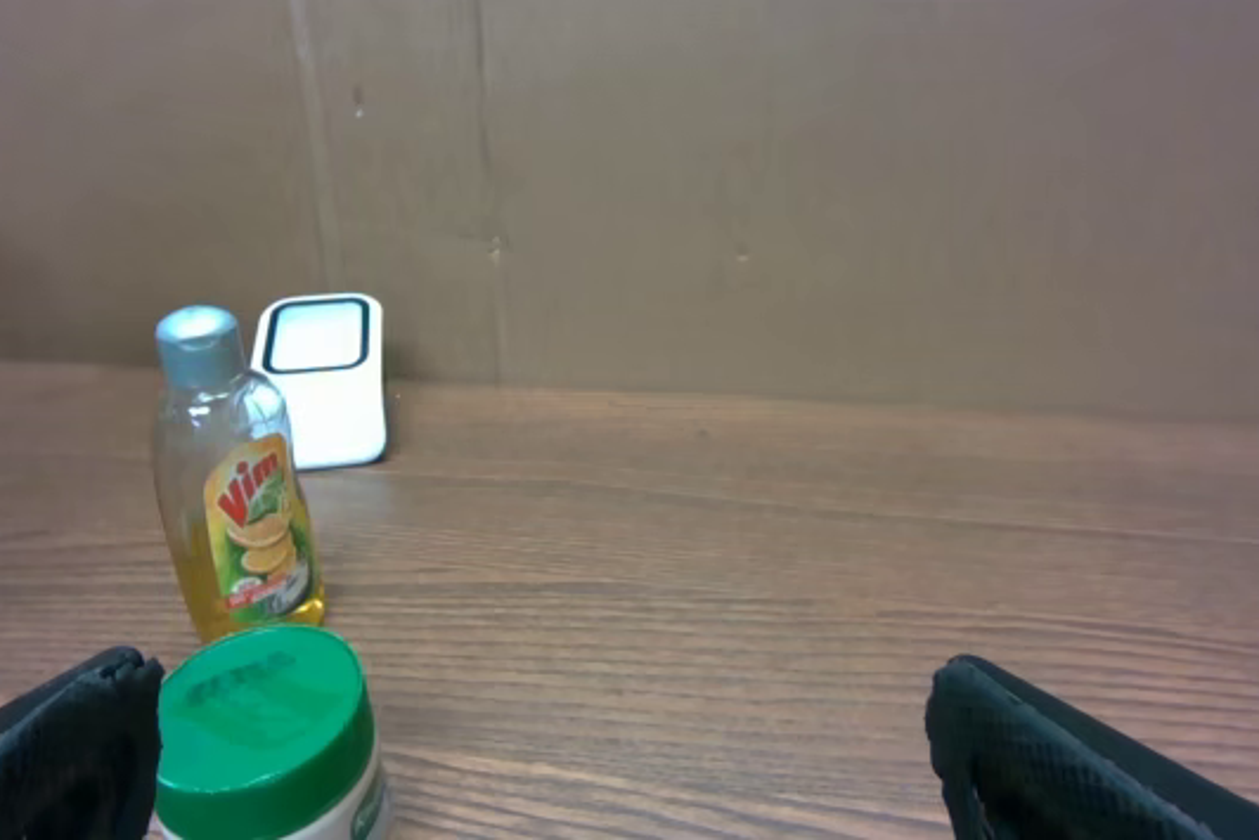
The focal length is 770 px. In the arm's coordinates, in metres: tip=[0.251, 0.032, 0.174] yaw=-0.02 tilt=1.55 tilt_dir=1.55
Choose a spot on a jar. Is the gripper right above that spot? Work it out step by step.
Jar: at (268, 777)
Where the gripper would land: below the picture
Gap right in the picture ≈ -0.083 m
Gap up in the picture ≈ 0.072 m
Picture right, in the arm's axes = (cos(yaw), sin(yaw)) = (cos(-0.02), sin(-0.02)) = (1.000, -0.020)
Picture up, in the arm's axes = (-sin(yaw), cos(yaw)) = (0.020, 1.000)
Move = gap right · picture right + gap up · picture up = -0.083 · (1.000, -0.020) + 0.072 · (0.020, 1.000) = (-0.082, 0.074) m
Goal = tip + move = (0.251, 0.032) + (-0.082, 0.074) = (0.169, 0.106) m
Length of the move = √((-0.082)² + 0.074²) = 0.110 m
Lined up (within 0.02 m)? 0.110 ≥ 0.02, so no
